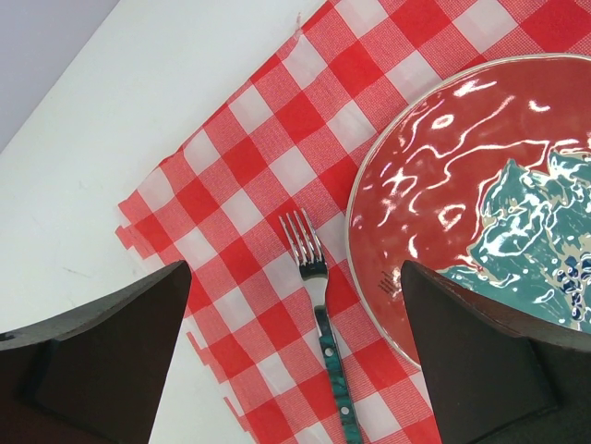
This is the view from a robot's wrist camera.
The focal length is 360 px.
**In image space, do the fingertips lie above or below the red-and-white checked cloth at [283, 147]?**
Below

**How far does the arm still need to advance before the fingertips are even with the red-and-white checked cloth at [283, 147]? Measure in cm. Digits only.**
15.5

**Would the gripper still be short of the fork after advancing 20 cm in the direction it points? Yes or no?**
No

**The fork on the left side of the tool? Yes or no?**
No

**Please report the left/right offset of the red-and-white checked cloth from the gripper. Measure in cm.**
1.0 left

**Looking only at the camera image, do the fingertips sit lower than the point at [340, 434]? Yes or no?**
No

